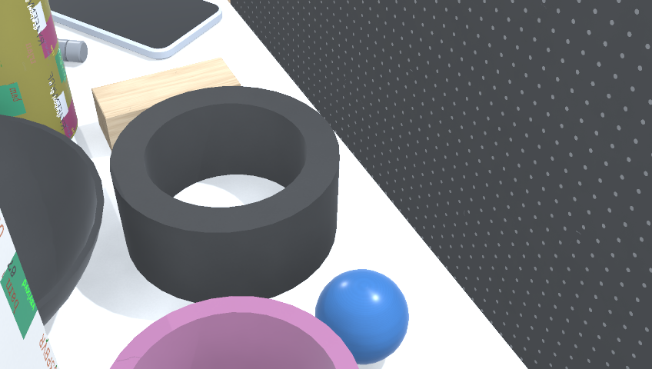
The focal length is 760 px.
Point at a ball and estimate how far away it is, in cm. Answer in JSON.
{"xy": [364, 314], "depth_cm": 30.2}
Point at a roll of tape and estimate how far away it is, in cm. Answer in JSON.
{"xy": [235, 236], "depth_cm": 31.9}
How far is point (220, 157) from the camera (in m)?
0.41
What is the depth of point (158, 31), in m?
0.51
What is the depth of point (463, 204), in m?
0.91
